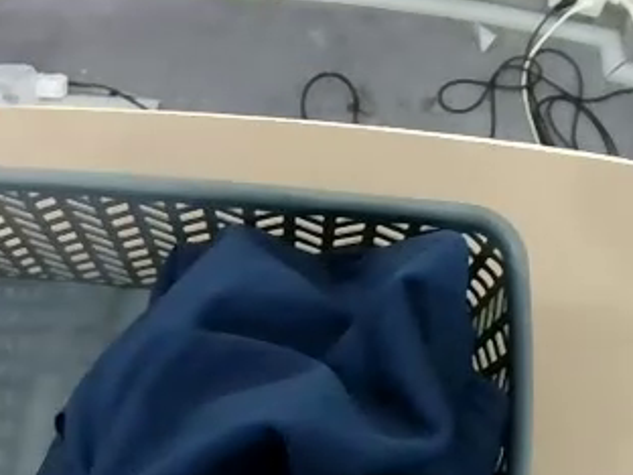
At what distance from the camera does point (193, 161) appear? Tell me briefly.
Measured from the camera, point (193, 161) is 45.3cm away.
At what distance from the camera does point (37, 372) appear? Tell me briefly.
Measured from the camera, point (37, 372) is 39.2cm away.
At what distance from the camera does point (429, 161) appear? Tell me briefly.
Measured from the camera, point (429, 161) is 45.9cm away.
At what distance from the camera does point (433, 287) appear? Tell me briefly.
Measured from the camera, point (433, 287) is 22.1cm away.
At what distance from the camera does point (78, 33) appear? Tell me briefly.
Measured from the camera, point (78, 33) is 158.8cm away.
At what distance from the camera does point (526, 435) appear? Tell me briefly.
Measured from the camera, point (526, 435) is 27.0cm away.
